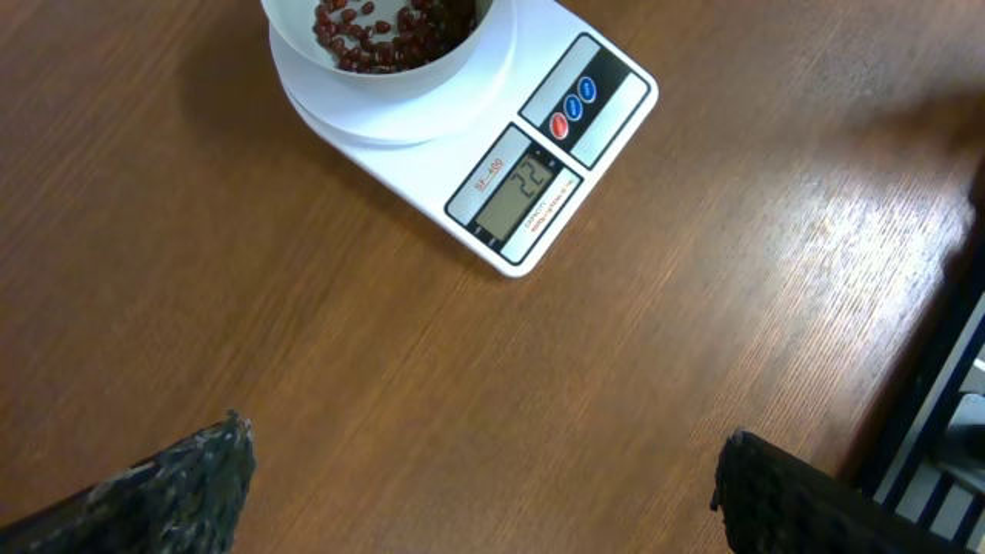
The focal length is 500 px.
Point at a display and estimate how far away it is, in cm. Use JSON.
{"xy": [520, 190], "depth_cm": 29.5}
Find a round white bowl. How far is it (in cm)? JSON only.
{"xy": [439, 68], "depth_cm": 24.6}
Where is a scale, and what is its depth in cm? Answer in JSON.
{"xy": [494, 151], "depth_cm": 29.5}
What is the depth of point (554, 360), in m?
0.300
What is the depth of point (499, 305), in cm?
30.5
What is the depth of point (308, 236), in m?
0.310
